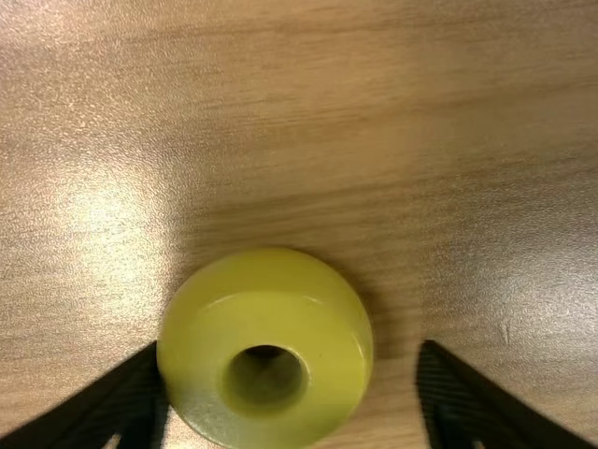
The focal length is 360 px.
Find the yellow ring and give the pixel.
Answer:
(272, 313)

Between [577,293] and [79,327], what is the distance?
0.441 feet

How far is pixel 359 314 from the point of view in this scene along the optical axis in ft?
0.263

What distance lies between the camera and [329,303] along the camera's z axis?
74mm

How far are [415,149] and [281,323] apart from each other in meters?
0.049

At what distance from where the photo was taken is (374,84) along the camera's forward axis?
0.259ft

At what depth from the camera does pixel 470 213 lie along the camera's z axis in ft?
0.294

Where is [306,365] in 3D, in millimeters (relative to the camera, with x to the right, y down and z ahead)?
(3, 29, 76)

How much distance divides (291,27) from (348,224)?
4.5cm

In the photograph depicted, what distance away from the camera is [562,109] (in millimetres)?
83

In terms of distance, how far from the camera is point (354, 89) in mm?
79

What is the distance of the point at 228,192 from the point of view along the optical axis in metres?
0.085

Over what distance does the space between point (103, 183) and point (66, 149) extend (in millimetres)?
10

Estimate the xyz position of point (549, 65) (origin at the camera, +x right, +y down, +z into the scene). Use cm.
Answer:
(5.7, -3.6, 7.9)

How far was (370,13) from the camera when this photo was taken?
7.5 cm
